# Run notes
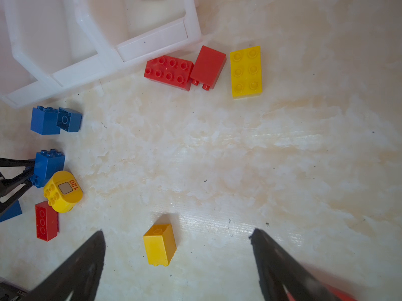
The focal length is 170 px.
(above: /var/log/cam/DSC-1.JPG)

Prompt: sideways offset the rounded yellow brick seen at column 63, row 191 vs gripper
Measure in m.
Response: 0.20 m to the left

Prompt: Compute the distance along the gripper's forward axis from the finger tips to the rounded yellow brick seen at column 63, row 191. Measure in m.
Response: 0.16 m

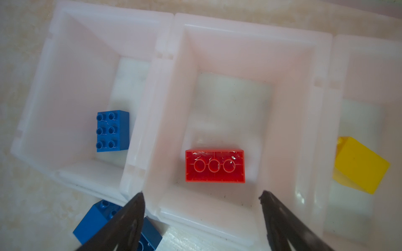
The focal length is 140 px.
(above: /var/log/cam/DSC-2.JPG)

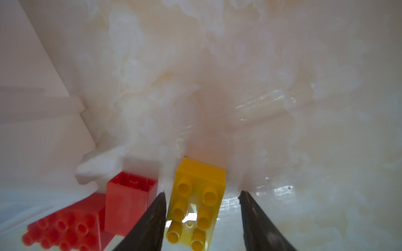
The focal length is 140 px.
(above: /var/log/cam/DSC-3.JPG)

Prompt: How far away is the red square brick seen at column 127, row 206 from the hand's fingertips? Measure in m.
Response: 0.05 m

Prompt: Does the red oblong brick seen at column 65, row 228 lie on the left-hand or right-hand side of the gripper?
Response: left

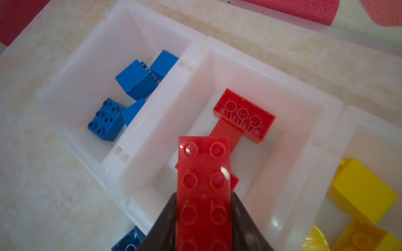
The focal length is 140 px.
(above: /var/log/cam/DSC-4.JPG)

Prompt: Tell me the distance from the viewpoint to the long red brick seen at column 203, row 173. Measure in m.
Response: 0.08 m

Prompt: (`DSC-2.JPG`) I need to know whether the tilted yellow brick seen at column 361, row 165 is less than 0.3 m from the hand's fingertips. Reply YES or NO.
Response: YES

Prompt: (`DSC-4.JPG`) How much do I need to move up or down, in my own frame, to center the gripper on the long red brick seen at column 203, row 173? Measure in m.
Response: 0.03 m up

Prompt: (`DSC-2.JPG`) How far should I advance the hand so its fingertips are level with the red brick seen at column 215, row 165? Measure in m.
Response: 0.05 m

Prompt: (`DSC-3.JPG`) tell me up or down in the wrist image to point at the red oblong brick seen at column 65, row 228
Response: down

